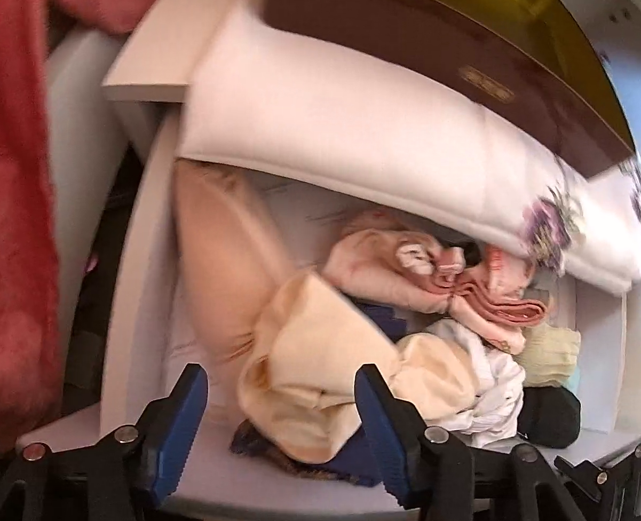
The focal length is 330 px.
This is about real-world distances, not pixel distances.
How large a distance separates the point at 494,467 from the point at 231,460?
20.8 cm

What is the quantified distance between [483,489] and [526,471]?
12 mm

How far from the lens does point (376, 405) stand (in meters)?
0.093

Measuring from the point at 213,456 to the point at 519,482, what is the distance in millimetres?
222

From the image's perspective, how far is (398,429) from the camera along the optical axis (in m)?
0.080

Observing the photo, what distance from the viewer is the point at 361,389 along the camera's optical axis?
0.356ft

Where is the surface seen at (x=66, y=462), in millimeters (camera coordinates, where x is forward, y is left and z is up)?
(52, 62, -50)

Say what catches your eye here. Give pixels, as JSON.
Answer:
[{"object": "pink folded cloth", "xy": [501, 305]}, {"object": "white pillow", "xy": [341, 124]}, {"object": "grey drawer", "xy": [138, 294]}, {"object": "dark red-brown box", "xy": [421, 33]}, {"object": "cream garment", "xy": [319, 375]}]

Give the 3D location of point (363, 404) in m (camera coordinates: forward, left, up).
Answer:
(0.106, -0.016, -0.050)

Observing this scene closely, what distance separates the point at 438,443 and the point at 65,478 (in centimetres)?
9.4

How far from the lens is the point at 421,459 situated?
70 mm

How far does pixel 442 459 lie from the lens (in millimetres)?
65

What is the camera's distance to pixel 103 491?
46 mm

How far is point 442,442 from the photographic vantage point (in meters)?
0.072

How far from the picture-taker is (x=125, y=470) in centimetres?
5.5
